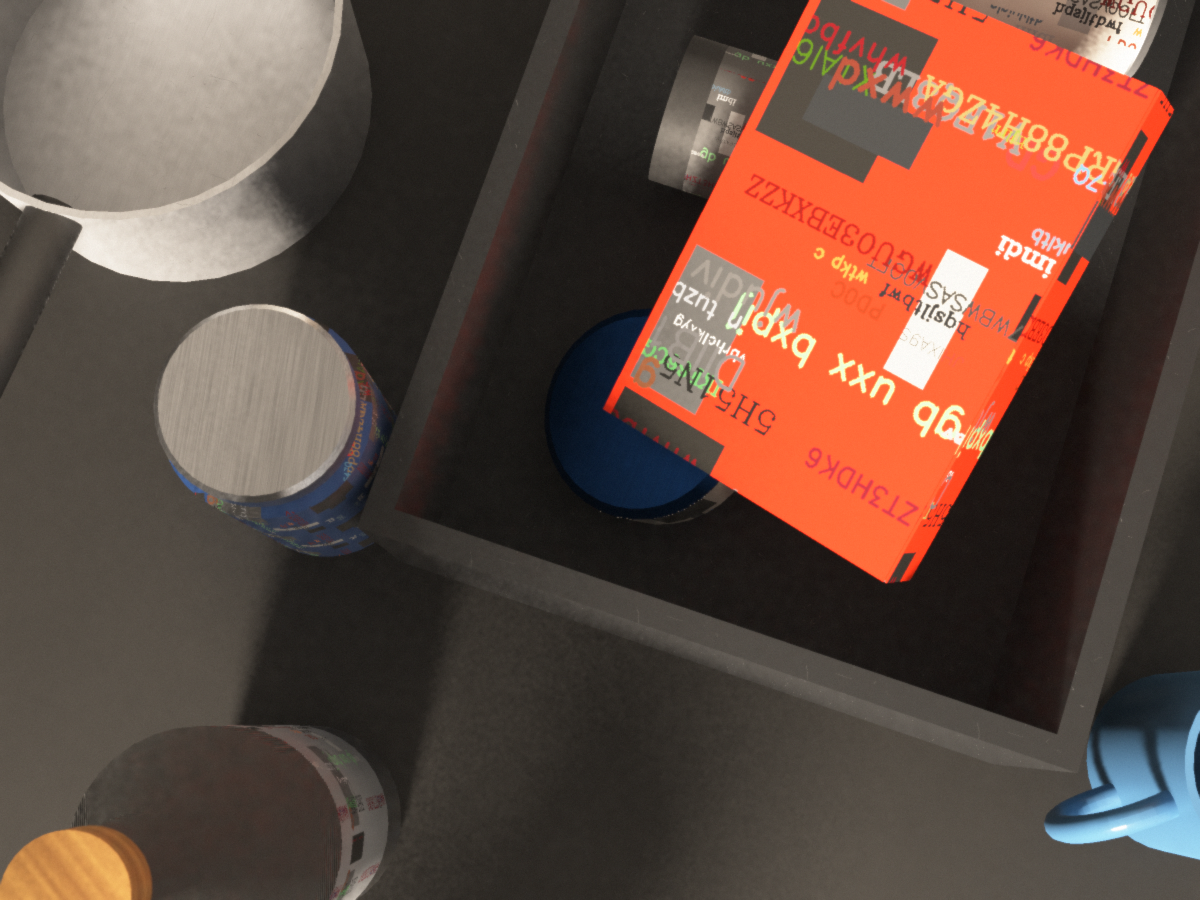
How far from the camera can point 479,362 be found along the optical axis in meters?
0.640

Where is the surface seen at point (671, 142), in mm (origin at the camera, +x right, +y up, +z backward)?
(29, 124, -648)

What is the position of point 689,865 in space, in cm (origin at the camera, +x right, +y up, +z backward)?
(3.7, -17.0, -65.4)

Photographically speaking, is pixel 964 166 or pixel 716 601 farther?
pixel 716 601

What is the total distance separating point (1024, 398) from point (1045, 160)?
16.8cm

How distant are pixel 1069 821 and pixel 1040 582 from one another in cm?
10.0

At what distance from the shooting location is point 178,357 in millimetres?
534

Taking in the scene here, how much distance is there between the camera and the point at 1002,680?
0.648 m

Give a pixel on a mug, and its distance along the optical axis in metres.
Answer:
(1141, 766), 0.593 metres

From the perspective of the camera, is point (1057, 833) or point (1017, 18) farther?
point (1017, 18)

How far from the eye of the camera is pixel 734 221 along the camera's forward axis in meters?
0.588

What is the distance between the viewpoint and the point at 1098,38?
0.665 meters

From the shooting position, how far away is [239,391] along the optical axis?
53.2 cm

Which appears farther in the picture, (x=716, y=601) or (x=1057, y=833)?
(x=716, y=601)

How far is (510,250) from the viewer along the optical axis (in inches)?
24.54

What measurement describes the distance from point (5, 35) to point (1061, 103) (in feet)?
1.475

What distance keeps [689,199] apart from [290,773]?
33.0 centimetres

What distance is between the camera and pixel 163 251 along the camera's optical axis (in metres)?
0.649
